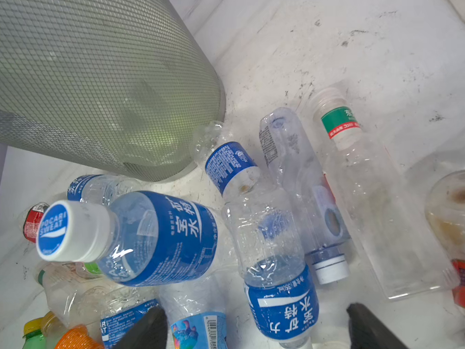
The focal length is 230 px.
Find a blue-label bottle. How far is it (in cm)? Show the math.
Position in the image: (280, 315)
Opposite edges: (237, 252), (296, 230)
Span in pixels = sqrt((296 - 237)**2 + (252 - 230)**2) = 63 px
Physical span ~ 5.5 cm
Distance = focal length * physical span / span in pixels = 230 * 5.5 / 63 = 20.1 cm
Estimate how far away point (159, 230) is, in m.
0.149
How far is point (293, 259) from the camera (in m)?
0.202
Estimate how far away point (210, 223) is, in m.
0.200
